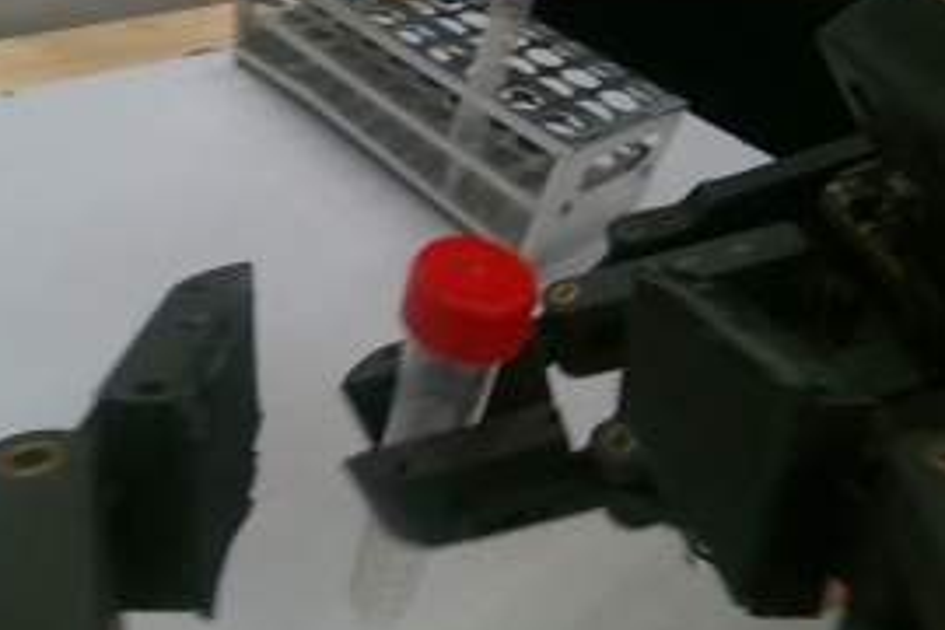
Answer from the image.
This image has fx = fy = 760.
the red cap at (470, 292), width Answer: 2.0 centimeters.
